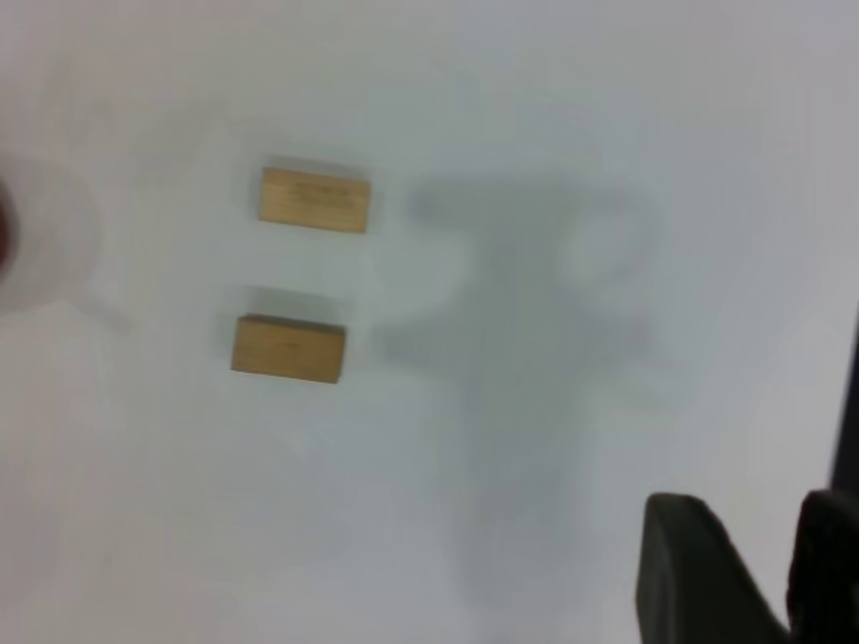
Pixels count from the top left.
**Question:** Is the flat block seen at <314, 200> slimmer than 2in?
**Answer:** yes

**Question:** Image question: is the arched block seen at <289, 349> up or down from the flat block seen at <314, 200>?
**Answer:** down

